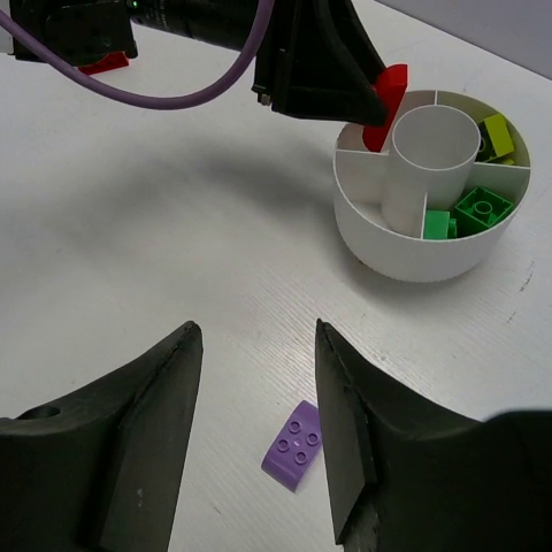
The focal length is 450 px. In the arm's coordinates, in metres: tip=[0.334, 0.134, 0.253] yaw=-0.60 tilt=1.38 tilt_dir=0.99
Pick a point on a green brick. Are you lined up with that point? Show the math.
Green brick: at (482, 207)
Going straight down, the gripper lands at: (298, 439)
Gap right in the image ≈ 0.152 m
Gap up in the image ≈ 0.164 m
Image right, in the arm's axes = (cos(yaw), sin(yaw)) = (cos(-0.60), sin(-0.60)) = (0.825, -0.565)
Image up, in the arm's axes = (-sin(yaw), cos(yaw)) = (0.565, 0.825)
Move = gap right × image right + gap up × image up = 0.152 × (0.825, -0.565) + 0.164 × (0.565, 0.825) = (0.218, 0.049) m
New position = tip + move = (0.334, 0.134) + (0.218, 0.049) = (0.552, 0.183) m
Length of the move = √(0.218² + 0.049²) = 0.223 m
Lined up (within 0.02 m)? 0.223 ≥ 0.02, so no
